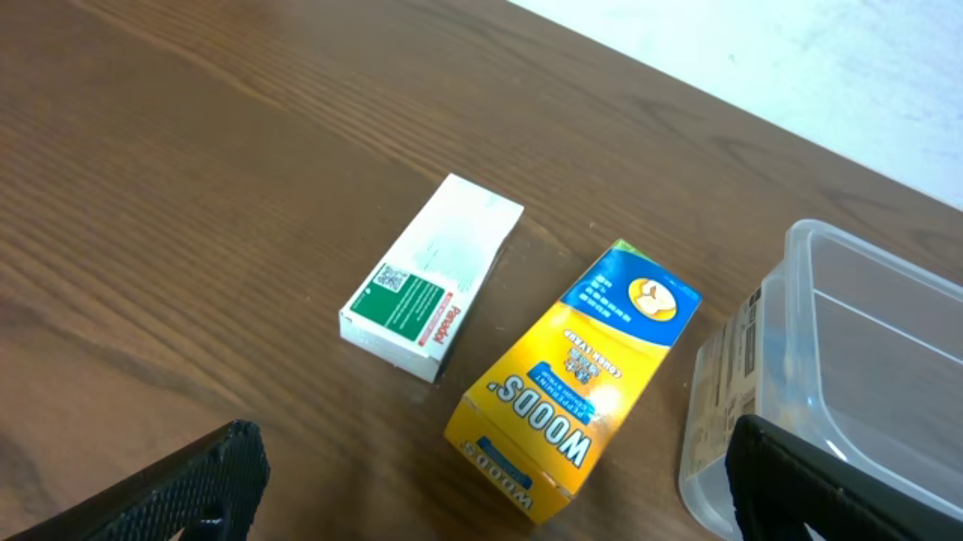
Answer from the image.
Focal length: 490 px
left or right: which way does the yellow box near column 543, row 411 go to reach the container near column 834, row 355?
Answer:
Right.
Looking at the gripper camera image, is the yellow box near column 543, row 411 narrower than 3.3 cm? True or false?
Answer:
False.
